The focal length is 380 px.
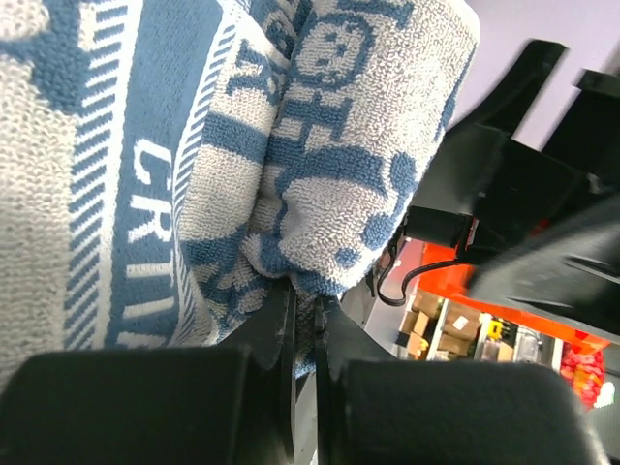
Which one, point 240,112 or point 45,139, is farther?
point 240,112

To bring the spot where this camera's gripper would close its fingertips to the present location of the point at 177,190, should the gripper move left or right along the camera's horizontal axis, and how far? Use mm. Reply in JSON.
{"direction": "left", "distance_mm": 37}

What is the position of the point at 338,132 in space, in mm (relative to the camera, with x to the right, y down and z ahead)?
(9, -33, 121)

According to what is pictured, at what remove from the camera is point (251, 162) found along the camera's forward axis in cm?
13.0

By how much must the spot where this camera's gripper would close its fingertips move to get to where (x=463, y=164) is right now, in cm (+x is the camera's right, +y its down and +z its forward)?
(8.9, -6.0, 6.6)

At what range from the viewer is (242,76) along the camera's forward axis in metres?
0.12

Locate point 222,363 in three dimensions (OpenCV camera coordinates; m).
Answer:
(-0.008, 0.011, 0.034)

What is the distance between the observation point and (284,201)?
0.13 metres

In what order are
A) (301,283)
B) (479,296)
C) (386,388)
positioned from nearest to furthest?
(386,388)
(301,283)
(479,296)

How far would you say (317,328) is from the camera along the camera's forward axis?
0.09 metres

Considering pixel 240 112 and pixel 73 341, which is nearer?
pixel 73 341

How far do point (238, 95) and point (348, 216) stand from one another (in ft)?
0.17

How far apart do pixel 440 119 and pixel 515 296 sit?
7.4 cm

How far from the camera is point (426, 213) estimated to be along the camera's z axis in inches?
15.08

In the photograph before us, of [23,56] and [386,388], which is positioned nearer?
[386,388]

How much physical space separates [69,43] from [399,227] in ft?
1.20

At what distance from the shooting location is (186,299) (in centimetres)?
11.7

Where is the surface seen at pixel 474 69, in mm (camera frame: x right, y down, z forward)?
(248, -254, 571)

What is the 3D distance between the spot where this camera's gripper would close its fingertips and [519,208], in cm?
13.5

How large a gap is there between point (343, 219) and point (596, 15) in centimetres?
55.8

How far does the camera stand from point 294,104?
0.13 meters

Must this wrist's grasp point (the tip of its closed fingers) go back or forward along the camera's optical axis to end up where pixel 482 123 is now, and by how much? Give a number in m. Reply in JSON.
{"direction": "forward", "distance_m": 0.055}

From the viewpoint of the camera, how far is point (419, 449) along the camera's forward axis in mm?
29

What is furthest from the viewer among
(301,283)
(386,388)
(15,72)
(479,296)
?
(479,296)

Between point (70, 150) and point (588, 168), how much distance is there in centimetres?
21.7

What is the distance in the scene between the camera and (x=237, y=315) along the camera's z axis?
13.9cm

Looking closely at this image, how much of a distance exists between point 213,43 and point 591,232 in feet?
0.46
